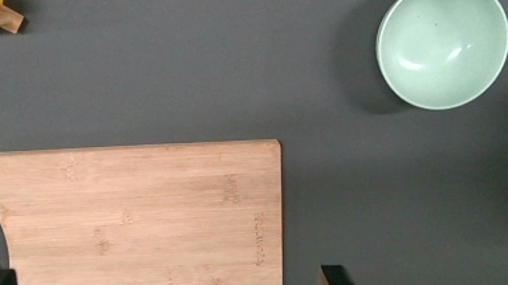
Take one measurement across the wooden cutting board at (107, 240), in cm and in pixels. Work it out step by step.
Physical size ~ 32.4 cm
Endpoints: (8, 245), (281, 233)
Size in pixels = sqrt((281 - 8)**2 + (245 - 233)**2) = 273 px
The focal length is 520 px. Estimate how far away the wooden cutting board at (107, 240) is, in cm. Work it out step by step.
Depth = focal length * physical size / size in pixels = 520 * 32.4 / 273 = 61.7 cm
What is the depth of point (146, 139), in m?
0.594
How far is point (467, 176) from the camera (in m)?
0.607
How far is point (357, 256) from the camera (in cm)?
62.8
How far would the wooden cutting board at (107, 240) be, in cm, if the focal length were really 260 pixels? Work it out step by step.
Depth = focal length * physical size / size in pixels = 260 * 32.4 / 273 = 30.9 cm
